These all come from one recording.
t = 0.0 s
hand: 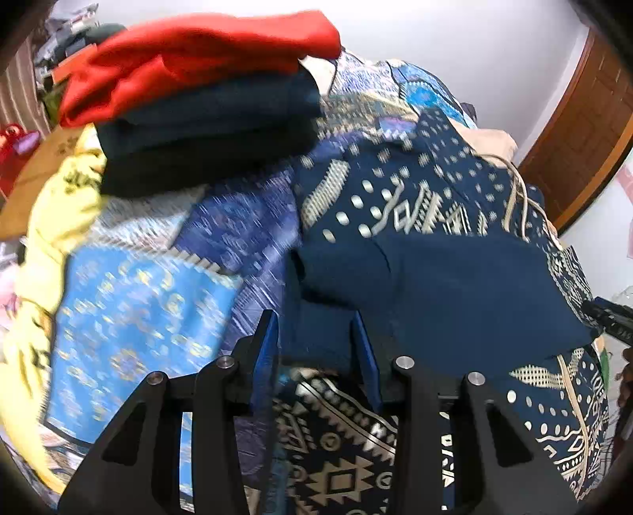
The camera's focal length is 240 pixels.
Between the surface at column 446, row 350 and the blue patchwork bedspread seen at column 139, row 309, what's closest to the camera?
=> The surface at column 446, row 350 is in front.
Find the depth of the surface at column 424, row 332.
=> Around 12.7 centimeters.
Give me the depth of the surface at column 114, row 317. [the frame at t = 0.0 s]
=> 13.9 centimeters from the camera.
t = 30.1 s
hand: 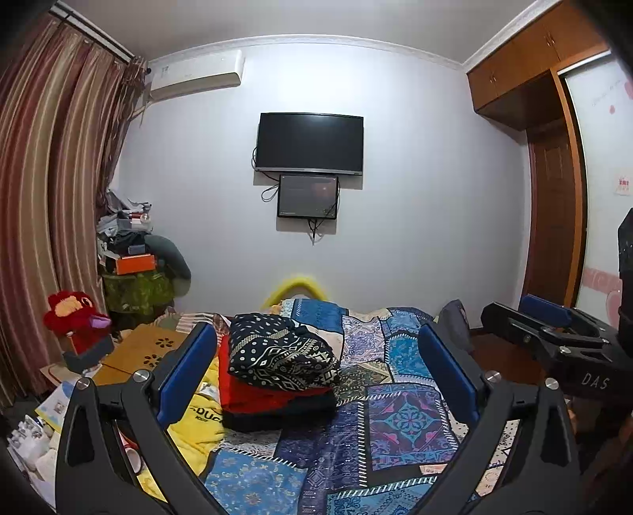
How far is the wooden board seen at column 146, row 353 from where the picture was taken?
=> Close to 65.4 centimeters.
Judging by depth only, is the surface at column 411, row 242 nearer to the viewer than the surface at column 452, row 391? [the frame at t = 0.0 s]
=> no
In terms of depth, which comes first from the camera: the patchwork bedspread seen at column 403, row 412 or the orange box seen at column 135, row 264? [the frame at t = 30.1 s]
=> the patchwork bedspread
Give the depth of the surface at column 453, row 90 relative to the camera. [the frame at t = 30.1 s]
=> About 149.1 centimeters from the camera.
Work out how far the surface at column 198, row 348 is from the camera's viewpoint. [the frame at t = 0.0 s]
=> The depth is 16.4 centimeters.
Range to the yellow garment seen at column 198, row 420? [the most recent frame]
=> Around 38.5 centimeters.
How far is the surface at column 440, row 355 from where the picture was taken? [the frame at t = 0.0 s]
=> Roughly 11.9 centimeters from the viewpoint.
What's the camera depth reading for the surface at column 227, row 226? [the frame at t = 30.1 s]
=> I'd say 160.7 centimeters.
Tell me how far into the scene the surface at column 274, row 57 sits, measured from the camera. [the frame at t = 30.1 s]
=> Around 142.1 centimeters.
